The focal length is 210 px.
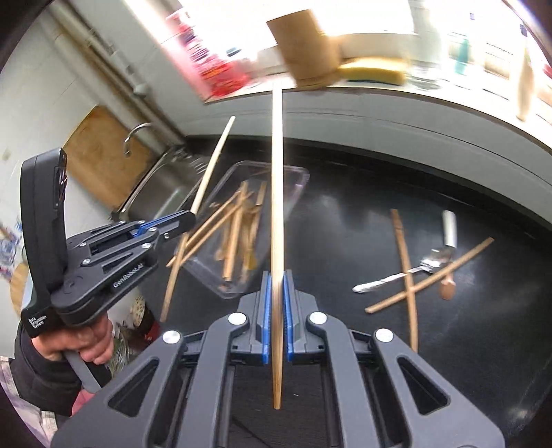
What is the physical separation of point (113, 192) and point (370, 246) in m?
1.049

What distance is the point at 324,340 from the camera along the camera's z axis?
0.220 ft

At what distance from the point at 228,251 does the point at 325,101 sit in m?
0.322

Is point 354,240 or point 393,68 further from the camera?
point 354,240

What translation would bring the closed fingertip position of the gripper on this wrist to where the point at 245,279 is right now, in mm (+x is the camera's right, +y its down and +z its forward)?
(-55, 52, 217)

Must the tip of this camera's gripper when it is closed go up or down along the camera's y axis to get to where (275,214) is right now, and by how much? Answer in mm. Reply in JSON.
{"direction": "up", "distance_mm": 44}

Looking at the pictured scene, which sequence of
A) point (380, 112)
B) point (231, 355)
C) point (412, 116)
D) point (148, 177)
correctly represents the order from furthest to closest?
point (148, 177), point (380, 112), point (412, 116), point (231, 355)

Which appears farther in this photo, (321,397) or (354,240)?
(354,240)

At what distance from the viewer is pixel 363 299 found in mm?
268

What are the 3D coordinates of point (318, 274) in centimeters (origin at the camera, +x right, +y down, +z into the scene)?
(6.3, 7.4, 31.5)

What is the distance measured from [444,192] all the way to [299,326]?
0.356 m

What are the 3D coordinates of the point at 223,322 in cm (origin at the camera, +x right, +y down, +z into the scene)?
(-2.1, 3.7, 7.4)

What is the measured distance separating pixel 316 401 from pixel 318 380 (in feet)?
0.112

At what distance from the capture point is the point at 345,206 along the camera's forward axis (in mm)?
354

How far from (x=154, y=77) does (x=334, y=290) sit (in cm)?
77.6

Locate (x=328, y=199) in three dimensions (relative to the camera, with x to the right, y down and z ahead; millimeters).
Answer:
(93, -49, 376)

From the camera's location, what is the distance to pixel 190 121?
0.646m

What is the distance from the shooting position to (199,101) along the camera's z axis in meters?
0.501

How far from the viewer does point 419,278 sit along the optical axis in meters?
0.244

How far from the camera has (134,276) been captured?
106 mm

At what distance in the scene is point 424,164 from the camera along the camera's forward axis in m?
0.282

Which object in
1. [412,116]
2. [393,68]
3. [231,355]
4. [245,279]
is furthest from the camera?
[245,279]

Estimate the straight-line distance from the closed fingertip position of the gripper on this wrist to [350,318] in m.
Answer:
0.189

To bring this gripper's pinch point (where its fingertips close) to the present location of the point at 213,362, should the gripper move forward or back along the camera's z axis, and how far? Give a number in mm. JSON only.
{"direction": "back", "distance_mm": 76}

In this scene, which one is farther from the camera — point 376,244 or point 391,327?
point 376,244

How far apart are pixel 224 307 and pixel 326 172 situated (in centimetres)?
32.4

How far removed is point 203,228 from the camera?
0.429m
